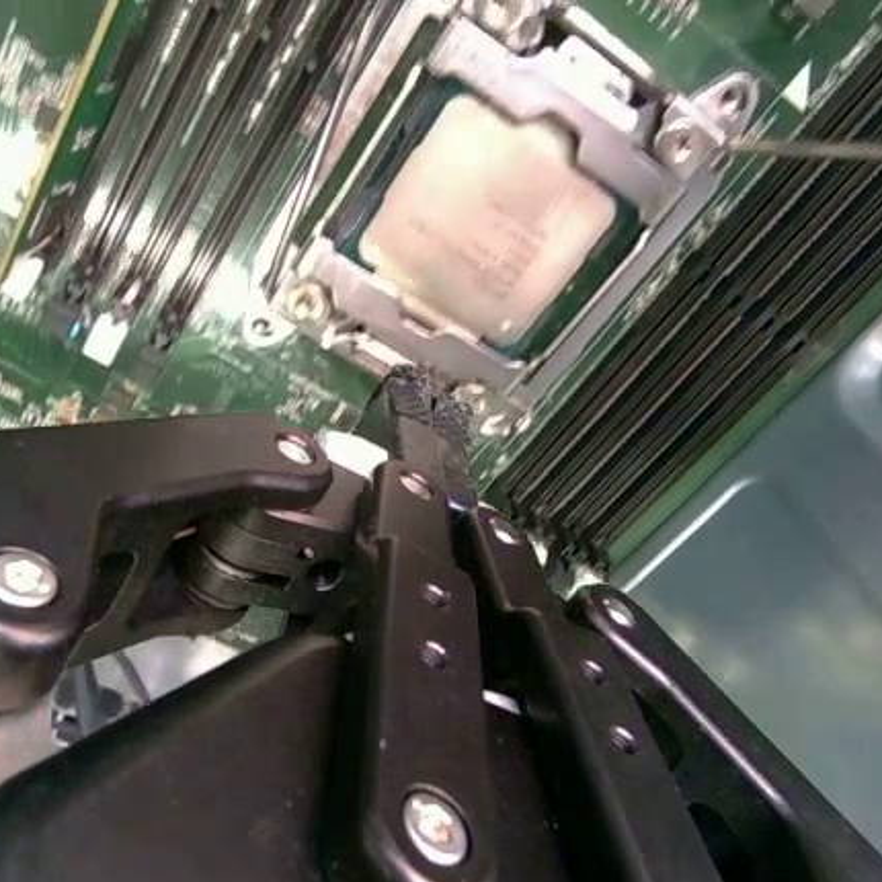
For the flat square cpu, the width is 4.3cm.
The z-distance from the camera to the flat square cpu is 16.7cm.
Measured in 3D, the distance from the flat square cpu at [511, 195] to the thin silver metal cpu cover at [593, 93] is 2.4cm.
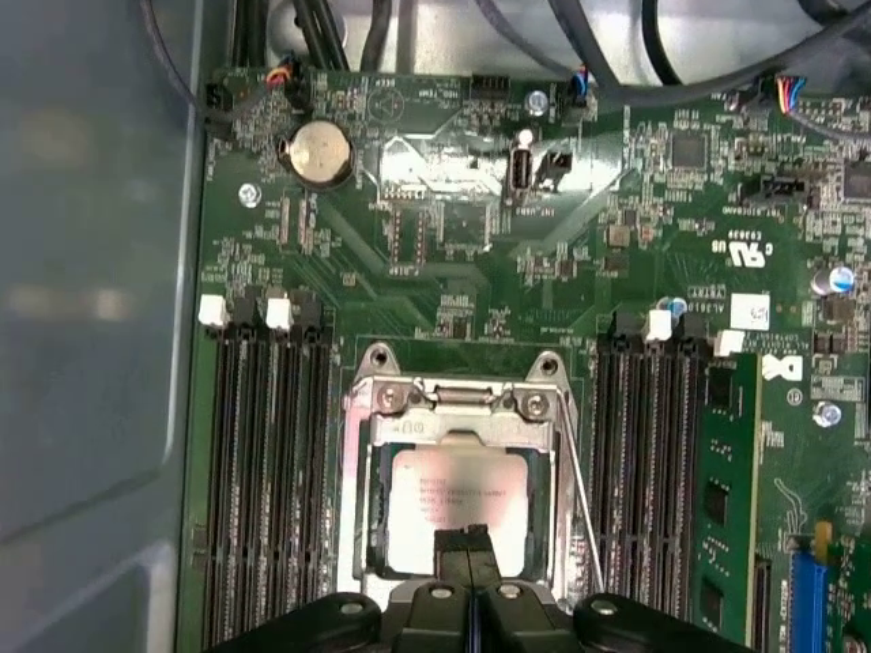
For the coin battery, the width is 2.2cm.
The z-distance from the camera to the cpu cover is 17.4cm.
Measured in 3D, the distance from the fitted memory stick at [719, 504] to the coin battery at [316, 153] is 16.5cm.
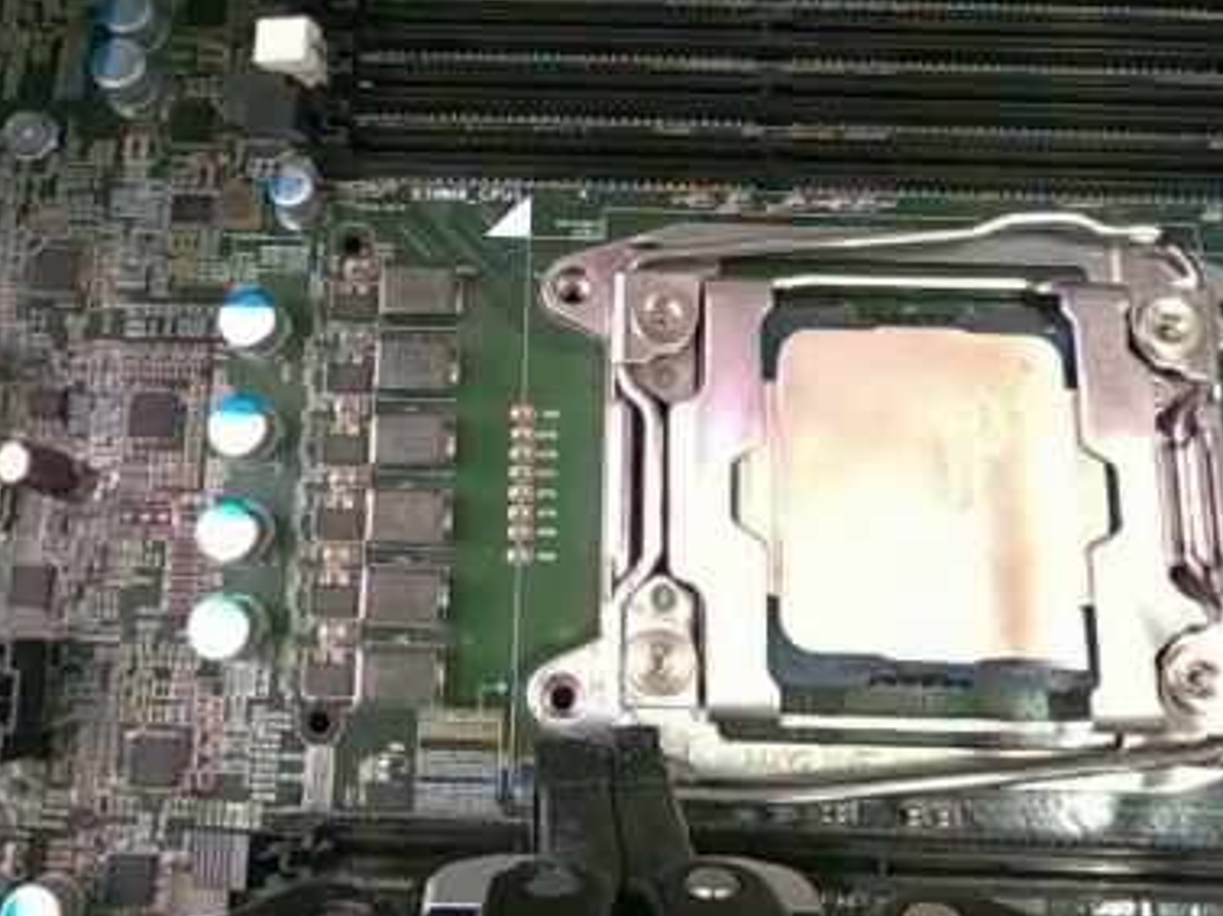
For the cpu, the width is 4.5cm.
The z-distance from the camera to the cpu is 16.7cm.
